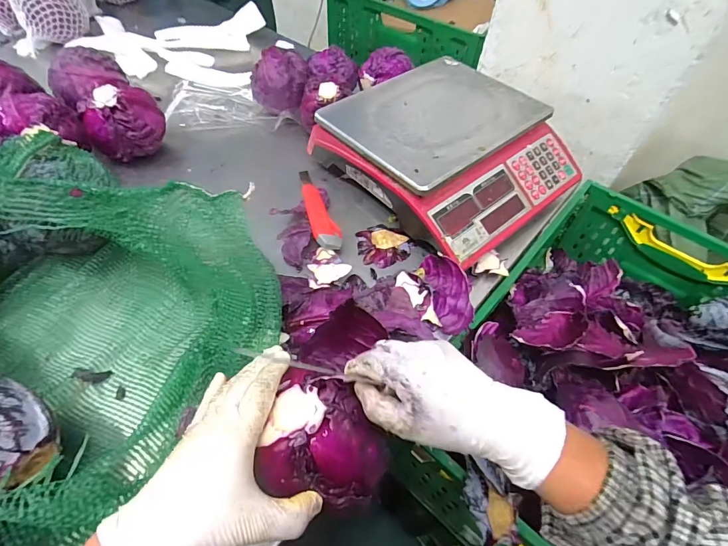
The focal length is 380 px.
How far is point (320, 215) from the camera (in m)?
0.55
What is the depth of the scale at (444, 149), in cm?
58.7
